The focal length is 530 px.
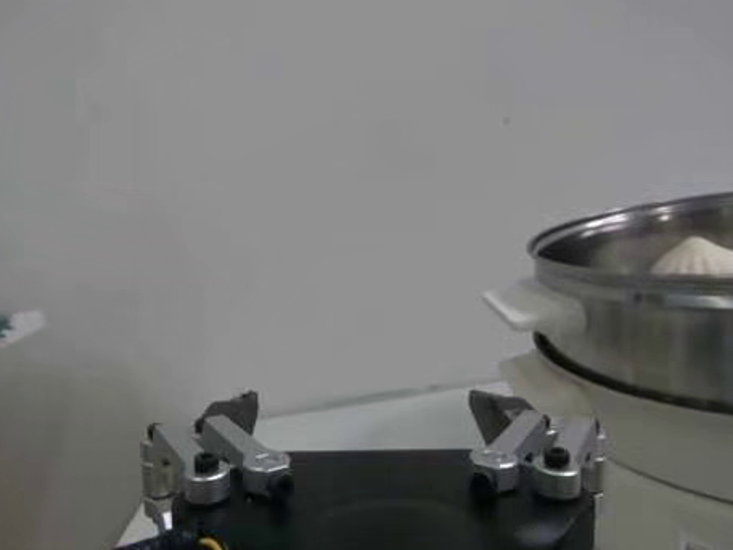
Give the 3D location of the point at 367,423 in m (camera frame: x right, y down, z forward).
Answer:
(0.000, 0.181, 0.646)

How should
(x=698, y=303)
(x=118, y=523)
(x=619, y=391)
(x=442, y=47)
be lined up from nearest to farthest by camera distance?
(x=698, y=303) < (x=619, y=391) < (x=442, y=47) < (x=118, y=523)

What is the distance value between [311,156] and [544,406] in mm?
423

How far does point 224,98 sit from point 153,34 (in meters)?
0.113

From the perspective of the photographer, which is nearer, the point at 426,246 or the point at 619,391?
the point at 619,391

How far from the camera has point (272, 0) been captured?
2.028 feet

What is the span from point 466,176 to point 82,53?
1.632 ft

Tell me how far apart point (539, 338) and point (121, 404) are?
22.98 inches

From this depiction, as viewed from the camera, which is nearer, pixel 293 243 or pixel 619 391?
pixel 619 391

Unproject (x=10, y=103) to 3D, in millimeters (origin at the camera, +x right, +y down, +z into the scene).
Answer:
(-450, -216, 638)

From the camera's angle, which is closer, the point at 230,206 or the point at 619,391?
the point at 619,391

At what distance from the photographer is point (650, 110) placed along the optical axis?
0.645 metres

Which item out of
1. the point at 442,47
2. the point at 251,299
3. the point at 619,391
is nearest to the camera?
the point at 619,391

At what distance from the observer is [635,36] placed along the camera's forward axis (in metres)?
0.628

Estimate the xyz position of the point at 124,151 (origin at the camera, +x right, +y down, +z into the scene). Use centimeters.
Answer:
(-30.8, -15.6, 65.2)

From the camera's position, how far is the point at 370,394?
71.6cm

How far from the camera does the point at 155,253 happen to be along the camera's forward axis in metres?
0.678

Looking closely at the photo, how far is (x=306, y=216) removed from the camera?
2.199 ft

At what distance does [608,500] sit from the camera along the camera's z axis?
1.159ft

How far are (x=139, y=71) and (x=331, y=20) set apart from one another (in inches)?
9.62

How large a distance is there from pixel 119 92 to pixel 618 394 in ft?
2.071

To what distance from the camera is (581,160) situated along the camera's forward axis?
65.8 cm

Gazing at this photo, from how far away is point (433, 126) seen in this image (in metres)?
0.649
